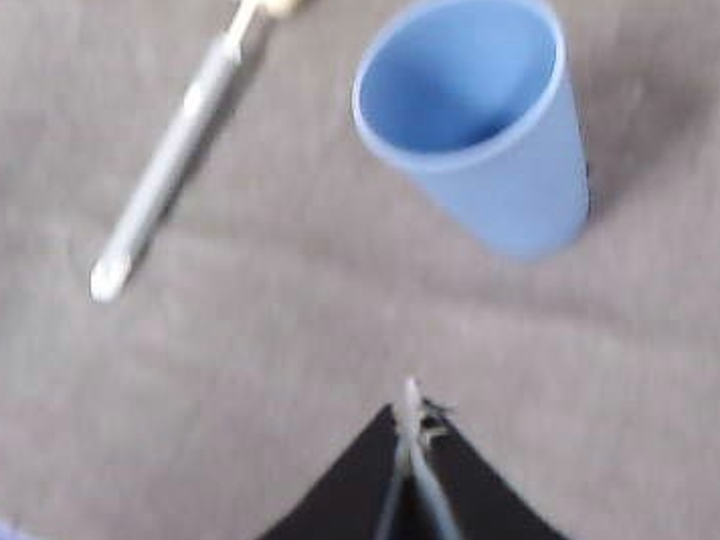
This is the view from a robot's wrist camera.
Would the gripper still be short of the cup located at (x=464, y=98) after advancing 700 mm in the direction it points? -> No.
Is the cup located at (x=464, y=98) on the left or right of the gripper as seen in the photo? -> Right.
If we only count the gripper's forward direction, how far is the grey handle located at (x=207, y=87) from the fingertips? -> 415 mm.
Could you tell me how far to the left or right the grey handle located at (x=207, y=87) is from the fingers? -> 117 mm left.
